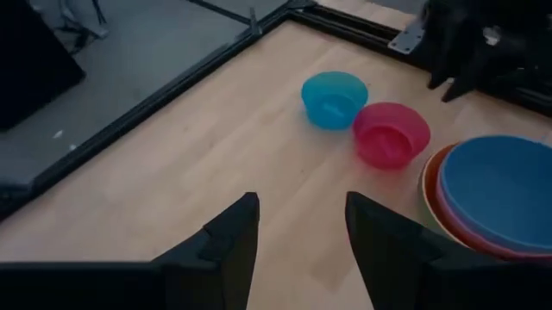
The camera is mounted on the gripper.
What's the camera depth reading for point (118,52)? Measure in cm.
~209.3 centimetres
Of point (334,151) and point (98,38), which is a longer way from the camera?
Point (98,38)
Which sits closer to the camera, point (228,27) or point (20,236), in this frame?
Point (20,236)
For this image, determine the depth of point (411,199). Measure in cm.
~42.0 centimetres
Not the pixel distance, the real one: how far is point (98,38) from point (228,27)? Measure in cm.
~106.9 centimetres
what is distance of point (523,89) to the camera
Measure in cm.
~50.5 centimetres
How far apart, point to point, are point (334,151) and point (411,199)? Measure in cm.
~14.3 centimetres
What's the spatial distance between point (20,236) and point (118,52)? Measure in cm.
~205.1 centimetres
